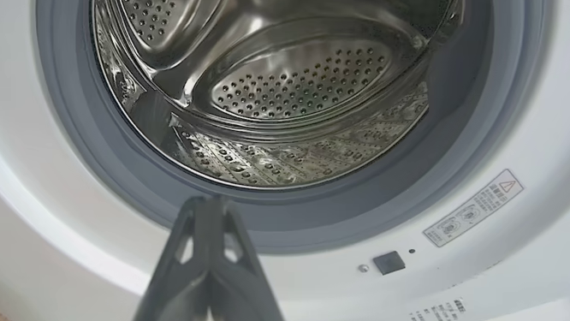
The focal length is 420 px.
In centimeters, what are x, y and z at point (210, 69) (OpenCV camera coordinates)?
(-12.4, -15.0, 69.9)

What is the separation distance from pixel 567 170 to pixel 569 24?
0.11 metres

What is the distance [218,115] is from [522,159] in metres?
0.50

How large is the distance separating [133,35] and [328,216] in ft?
1.56

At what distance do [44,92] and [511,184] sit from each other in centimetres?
37.1

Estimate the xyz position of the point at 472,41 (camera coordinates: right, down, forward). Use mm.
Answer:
(128, -83, 322)

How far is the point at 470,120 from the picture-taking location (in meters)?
0.32

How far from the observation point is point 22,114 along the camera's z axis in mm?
318

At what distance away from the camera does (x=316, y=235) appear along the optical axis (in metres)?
0.38

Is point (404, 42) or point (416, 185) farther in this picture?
point (404, 42)

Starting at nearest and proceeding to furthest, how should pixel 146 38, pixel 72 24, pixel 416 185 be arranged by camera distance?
1. pixel 72 24
2. pixel 416 185
3. pixel 146 38

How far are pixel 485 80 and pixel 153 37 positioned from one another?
1.725 feet

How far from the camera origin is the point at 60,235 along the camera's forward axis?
0.37 m

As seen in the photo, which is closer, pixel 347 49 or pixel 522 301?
pixel 522 301

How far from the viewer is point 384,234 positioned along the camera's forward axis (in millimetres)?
387

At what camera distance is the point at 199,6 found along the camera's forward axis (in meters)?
0.64

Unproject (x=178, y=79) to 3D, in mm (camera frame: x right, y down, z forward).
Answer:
(-181, -138, 704)

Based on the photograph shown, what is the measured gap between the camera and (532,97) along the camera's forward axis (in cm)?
31.6

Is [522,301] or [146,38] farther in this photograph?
[146,38]

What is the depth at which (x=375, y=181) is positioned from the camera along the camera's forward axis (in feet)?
1.30

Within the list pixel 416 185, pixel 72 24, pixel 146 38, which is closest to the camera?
pixel 72 24

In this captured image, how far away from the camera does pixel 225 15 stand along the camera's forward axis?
653 mm

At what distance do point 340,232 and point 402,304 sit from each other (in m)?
0.10
